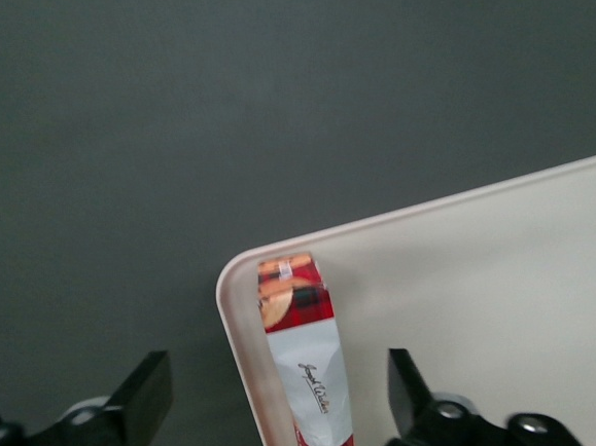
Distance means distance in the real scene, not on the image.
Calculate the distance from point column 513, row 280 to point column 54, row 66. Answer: 353 mm.
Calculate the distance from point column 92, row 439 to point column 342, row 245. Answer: 206 mm.
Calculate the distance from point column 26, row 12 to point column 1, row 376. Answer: 257 mm.
